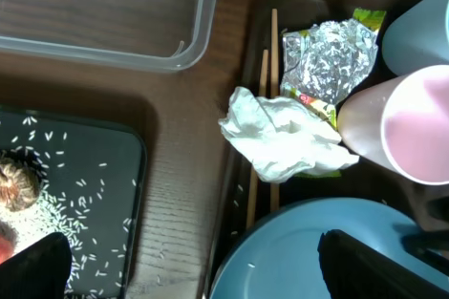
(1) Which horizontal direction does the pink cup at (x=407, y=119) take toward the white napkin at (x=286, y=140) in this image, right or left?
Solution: left
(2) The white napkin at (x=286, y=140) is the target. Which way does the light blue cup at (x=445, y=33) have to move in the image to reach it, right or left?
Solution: left
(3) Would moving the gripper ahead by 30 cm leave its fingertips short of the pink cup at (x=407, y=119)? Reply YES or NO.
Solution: NO
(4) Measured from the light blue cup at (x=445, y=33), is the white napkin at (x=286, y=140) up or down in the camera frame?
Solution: down
